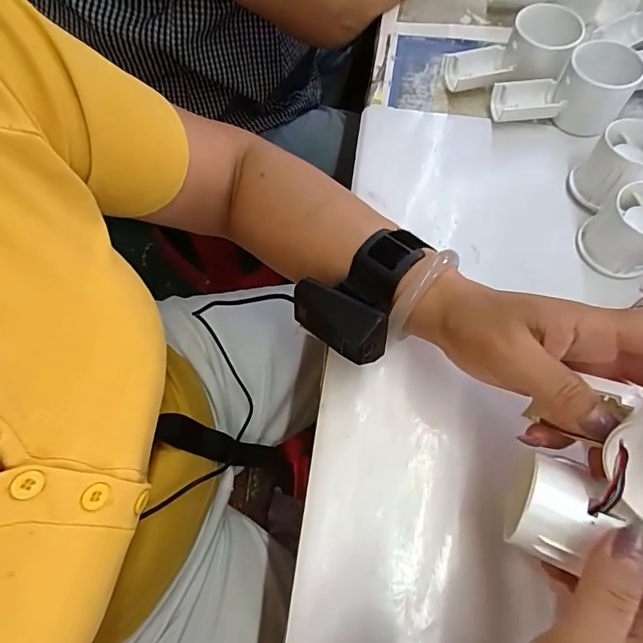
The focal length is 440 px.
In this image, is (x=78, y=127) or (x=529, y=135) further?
(x=529, y=135)

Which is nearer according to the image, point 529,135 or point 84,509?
point 84,509

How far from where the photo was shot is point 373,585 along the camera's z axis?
0.882 ft

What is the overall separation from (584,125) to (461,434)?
306mm

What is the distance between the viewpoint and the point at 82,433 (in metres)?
0.220

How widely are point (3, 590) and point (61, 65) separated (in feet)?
0.772

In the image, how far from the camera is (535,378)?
209mm

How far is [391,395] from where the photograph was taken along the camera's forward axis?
1.016ft

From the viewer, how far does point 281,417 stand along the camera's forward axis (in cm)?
52.2

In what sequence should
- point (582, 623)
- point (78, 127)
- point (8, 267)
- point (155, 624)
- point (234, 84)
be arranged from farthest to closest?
point (234, 84)
point (155, 624)
point (78, 127)
point (8, 267)
point (582, 623)

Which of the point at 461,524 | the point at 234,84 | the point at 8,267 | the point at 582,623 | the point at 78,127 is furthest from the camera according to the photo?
the point at 234,84

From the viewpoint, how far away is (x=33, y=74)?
20.3cm

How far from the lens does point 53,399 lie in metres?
0.212

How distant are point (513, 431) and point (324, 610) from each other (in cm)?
16.2

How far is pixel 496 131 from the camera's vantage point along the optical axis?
0.403 metres

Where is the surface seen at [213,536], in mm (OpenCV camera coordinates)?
(-103, 206, 430)

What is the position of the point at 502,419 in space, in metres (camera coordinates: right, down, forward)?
(0.123, 0.067, 0.297)

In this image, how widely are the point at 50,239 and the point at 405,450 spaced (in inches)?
9.53

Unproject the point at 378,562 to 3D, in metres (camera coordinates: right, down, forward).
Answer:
(0.035, 0.149, 0.274)

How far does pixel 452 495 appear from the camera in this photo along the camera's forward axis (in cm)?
29.2

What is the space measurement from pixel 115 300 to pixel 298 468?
27.95 inches

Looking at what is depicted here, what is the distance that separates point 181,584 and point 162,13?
550 millimetres

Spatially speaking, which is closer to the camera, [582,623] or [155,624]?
[582,623]
